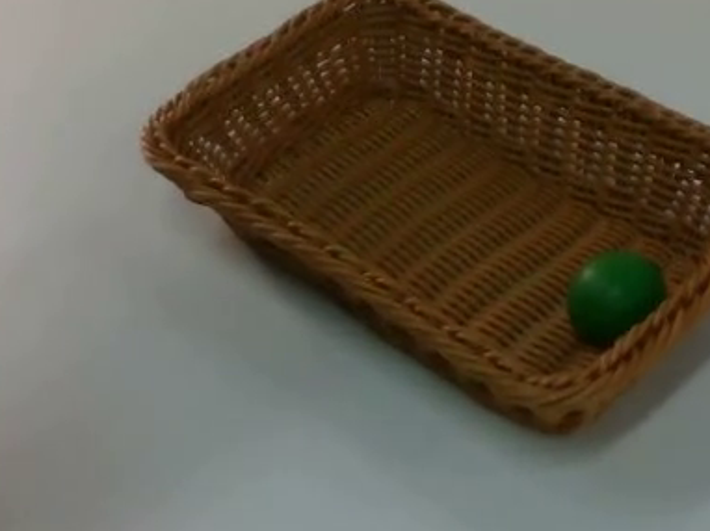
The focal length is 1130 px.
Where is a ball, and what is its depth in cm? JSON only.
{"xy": [617, 294], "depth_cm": 50.4}
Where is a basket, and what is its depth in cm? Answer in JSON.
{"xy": [339, 271], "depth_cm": 50.7}
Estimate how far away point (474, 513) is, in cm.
48.2
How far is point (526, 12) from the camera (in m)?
0.757
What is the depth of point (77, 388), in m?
0.537
